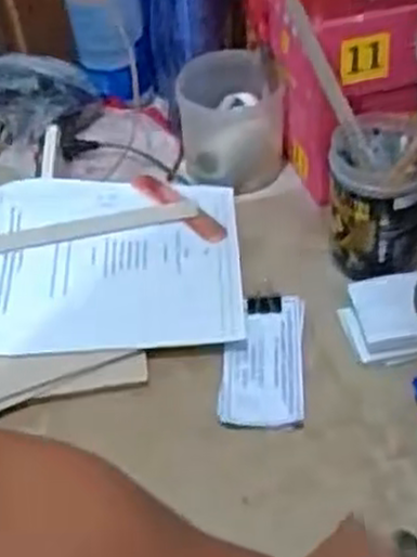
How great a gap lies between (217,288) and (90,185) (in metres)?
0.21

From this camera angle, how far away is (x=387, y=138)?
74.7 cm

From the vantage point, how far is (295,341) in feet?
2.47

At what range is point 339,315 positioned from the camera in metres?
0.76

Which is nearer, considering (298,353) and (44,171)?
(298,353)

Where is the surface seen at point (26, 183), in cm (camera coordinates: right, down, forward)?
(-19.1, -10.0, 86.2)

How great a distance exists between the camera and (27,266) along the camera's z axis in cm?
81.6

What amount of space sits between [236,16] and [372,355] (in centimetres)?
44.9

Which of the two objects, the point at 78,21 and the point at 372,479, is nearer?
the point at 372,479

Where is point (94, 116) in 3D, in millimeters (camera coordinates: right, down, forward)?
(-136, -193, 974)

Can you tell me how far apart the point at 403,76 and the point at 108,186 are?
324 millimetres

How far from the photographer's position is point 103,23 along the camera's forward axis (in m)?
0.91

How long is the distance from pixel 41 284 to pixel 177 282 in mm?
134

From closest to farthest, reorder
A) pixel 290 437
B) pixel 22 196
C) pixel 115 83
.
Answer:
1. pixel 290 437
2. pixel 22 196
3. pixel 115 83

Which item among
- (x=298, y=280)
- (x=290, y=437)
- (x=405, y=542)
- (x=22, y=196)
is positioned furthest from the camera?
(x=22, y=196)

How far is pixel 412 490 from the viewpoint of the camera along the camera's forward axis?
660mm

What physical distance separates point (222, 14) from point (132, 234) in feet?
1.04

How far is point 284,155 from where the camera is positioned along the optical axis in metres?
0.89

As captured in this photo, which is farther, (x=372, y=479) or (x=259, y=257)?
(x=259, y=257)

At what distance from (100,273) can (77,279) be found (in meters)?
0.02

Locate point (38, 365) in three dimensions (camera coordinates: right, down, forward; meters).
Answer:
(-0.152, 0.077, 0.743)

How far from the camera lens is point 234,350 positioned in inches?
28.99

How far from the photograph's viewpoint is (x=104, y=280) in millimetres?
796
